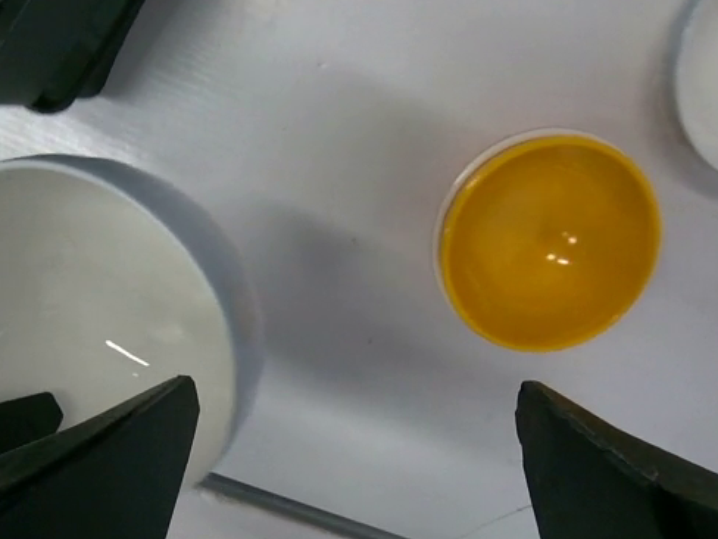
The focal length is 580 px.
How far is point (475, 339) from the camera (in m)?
0.381
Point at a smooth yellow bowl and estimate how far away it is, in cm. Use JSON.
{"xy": [549, 234], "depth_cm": 32.5}
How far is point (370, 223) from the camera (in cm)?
35.0
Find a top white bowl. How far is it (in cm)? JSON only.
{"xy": [72, 279], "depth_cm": 21.4}
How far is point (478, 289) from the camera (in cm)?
32.4
